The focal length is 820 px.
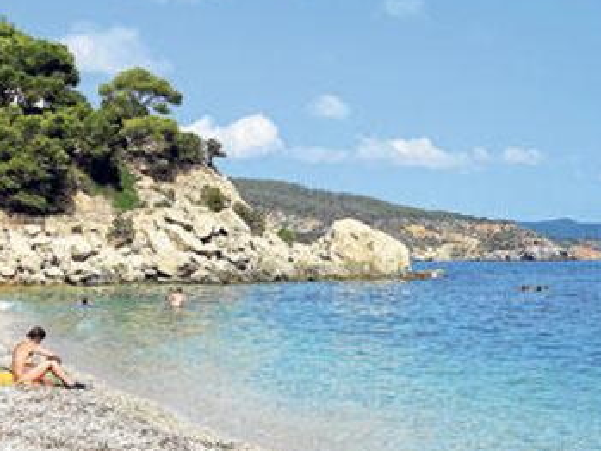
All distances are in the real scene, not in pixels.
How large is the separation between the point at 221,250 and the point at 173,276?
18.9ft

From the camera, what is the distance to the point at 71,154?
79.3 metres

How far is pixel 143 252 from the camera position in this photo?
7149 cm

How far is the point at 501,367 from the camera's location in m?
25.5

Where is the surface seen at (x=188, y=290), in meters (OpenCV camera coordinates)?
(-8.08, 4.94, 63.09)

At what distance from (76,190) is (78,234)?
8.15m

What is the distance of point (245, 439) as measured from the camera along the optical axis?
16278 millimetres

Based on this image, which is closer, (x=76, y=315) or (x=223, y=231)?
(x=76, y=315)

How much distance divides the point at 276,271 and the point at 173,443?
64.3 m

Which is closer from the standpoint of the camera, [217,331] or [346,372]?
[346,372]

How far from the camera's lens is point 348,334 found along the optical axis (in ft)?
114

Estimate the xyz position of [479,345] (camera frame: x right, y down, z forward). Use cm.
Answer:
(714, 477, 3180)

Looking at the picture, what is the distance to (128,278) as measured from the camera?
68768 mm

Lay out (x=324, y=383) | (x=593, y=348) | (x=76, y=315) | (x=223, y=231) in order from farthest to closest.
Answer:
(x=223, y=231), (x=76, y=315), (x=593, y=348), (x=324, y=383)

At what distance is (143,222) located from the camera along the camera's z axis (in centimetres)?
7387

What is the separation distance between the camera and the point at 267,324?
38729 mm

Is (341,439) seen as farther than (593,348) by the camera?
No

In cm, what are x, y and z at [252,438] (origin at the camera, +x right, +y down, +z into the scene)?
(-94, 427, 1649)

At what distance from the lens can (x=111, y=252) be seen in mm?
69116

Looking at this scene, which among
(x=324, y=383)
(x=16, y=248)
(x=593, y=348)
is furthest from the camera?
(x=16, y=248)

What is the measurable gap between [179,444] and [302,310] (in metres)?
33.6

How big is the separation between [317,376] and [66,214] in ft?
181

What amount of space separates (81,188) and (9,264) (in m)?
15.9
